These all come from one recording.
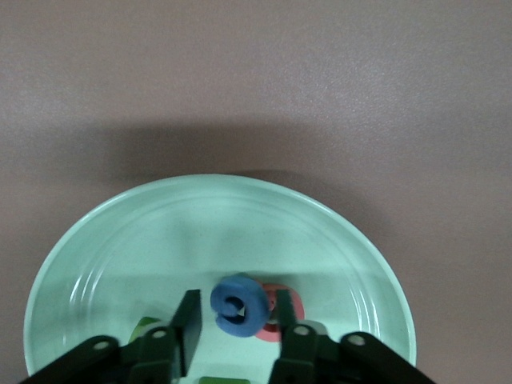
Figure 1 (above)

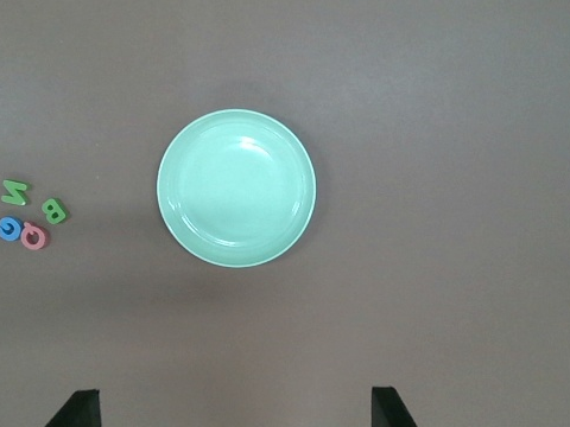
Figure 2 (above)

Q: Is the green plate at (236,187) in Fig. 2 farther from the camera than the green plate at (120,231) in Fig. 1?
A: yes
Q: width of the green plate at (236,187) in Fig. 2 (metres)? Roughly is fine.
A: about 0.20 meters
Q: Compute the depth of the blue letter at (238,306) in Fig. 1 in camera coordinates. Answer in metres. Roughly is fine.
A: about 0.15 meters
